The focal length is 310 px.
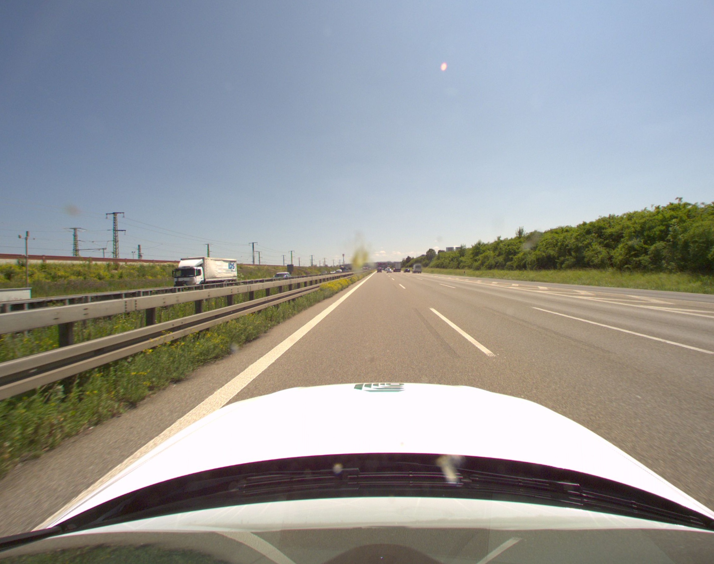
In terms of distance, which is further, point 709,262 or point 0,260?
point 0,260

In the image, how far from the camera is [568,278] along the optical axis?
92.6 ft

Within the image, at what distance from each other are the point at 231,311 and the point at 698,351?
8.94 metres

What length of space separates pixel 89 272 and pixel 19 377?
4172 cm

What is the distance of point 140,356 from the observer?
167 inches

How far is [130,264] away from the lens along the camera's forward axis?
42725mm

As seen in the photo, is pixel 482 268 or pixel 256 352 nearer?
pixel 256 352

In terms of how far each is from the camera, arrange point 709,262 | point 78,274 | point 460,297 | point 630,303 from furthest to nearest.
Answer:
point 78,274, point 709,262, point 460,297, point 630,303

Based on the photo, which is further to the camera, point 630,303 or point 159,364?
point 630,303

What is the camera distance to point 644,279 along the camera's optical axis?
69.4 ft

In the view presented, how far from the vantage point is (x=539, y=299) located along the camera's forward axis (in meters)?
13.2

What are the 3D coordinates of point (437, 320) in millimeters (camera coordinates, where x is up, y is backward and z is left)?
(-1065, -8592, -2307)

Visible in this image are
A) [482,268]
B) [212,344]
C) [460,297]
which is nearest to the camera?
[212,344]

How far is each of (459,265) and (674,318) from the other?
70.7 metres

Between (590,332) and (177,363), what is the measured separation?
7.99m

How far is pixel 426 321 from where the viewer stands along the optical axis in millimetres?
8367

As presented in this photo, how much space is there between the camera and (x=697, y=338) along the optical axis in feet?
18.8

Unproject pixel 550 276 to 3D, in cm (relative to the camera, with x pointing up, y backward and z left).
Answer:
(62, -3223, -2122)

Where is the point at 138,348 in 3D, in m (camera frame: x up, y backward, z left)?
(-0.88, -4.41, 2.94)

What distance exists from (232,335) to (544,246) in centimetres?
4195

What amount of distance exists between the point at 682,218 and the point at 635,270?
17.9 feet

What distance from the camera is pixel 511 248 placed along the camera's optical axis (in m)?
50.0

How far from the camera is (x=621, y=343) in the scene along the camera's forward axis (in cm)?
555
